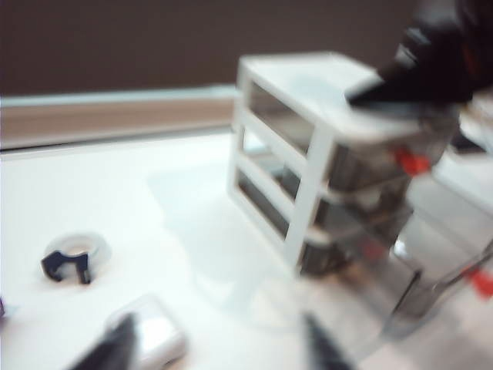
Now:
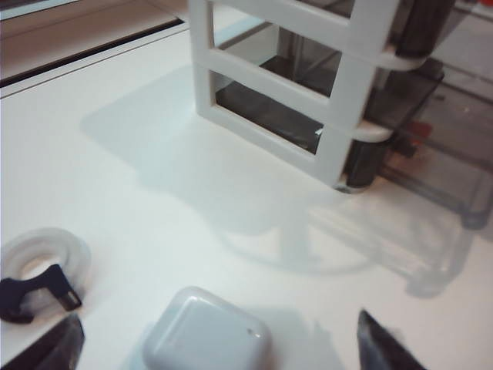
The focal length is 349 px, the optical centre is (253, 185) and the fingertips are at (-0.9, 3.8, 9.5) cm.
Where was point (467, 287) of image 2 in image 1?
out of view
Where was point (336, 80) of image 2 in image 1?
[298, 194]
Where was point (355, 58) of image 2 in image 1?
[307, 183]
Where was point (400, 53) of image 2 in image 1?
[331, 185]
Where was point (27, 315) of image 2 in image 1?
[58, 276]
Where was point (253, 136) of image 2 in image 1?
[252, 218]
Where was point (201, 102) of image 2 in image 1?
[228, 186]
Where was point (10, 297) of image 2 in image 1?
[54, 261]
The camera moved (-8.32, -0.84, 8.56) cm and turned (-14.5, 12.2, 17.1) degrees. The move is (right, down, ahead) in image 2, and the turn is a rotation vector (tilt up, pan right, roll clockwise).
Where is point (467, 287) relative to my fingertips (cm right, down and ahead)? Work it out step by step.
Same point in image 1: out of view, so can't triangulate
Depth by eye ≈ 20.6 cm
Right of the camera = (x - centre x) × depth / focal length = (467 - 253) × 20.6 / 349 = 12.6 cm
Down from the camera = (y - centre y) × depth / focal length = (287 - 185) × 20.6 / 349 = 6.0 cm
From the fingertips = (right, down, depth) - fingertips = (12.6, 6.0, 20.6) - (-0.9, 3.8, 9.5) = (13.5, 2.2, 11.1) cm
Is that point where the fingertips would close? no
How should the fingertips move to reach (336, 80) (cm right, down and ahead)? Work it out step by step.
Same point in image 1: (298, 194)
Lens distortion: small
With the camera's turn undone = (298, 194) rotated by (14.5, -12.2, -17.1) degrees = (212, 103)
Parallax in x = 212 - 336 = -124 px
Pixels from centre = 212 - 253 = -41 px
Depth = (focal length × move right - pixels from centre × move ahead) / parallax = (349 × (-8.32) - (-41) × 8.56) / (-124) = (-2903.68 - (-350.96)) / (-124) = -2552.72 / (-124) = 20.6 cm
Right of the camera = (x - centre x) × depth / focal length = (336 - 253) × 20.6 / 349 = 4.9 cm
Down from the camera = (y - centre y) × depth / focal length = (80 - 185) × 20.6 / 349 = -6.2 cm
From the fingertips = (right, down, depth) - fingertips = (4.9, -6.2, 20.6) - (-0.9, 3.8, 9.5) = (5.8, -10.0, 11.1) cm
Is that point where the fingertips would close? no
